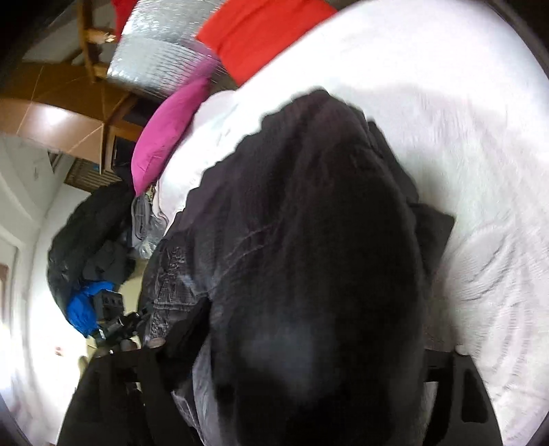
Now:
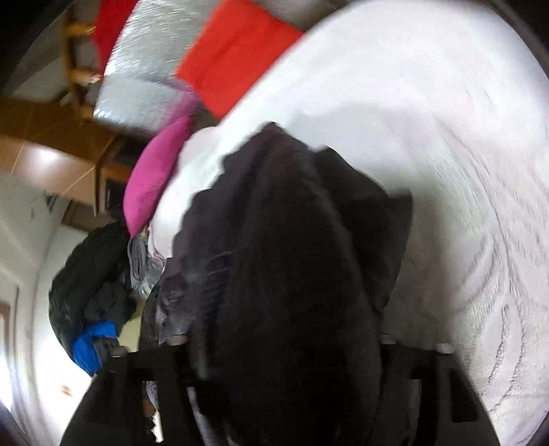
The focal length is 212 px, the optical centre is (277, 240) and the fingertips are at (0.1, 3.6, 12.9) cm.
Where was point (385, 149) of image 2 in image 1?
[419, 135]
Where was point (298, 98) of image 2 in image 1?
[331, 71]
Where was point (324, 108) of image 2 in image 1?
[361, 84]
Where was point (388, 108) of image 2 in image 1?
[428, 94]
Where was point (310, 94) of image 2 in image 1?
[345, 68]
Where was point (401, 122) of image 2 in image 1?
[438, 111]
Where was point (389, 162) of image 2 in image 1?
[420, 148]
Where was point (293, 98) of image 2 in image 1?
[327, 71]
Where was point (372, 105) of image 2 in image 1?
[410, 88]
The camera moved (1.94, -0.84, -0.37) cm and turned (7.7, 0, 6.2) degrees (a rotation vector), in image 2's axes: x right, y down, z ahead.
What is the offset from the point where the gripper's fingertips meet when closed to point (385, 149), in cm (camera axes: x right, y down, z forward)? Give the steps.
Match in image 1: (419, 135)
Lens distortion: too large to triangulate
Depth by eye ≈ 12.1 cm
Right of the camera ≈ 7.4 cm
Down from the camera ≈ -6.3 cm
From the fingertips = (right, down, depth) - fingertips = (7.4, -6.3, 12.1) - (0.1, 3.6, 12.9) = (7.3, -9.9, -0.8) cm
Is that point where the fingertips would close? no
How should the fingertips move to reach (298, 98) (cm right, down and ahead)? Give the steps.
Match in image 1: (331, 71)
Lens distortion: too large to triangulate
Depth by eye ≈ 22.8 cm
Right of the camera ≈ 2.7 cm
Down from the camera ≈ -18.5 cm
From the fingertips = (right, down, depth) - fingertips = (2.7, -18.5, 22.8) - (0.1, 3.6, 12.9) = (2.6, -22.1, 9.9) cm
Is that point where the fingertips would close? no
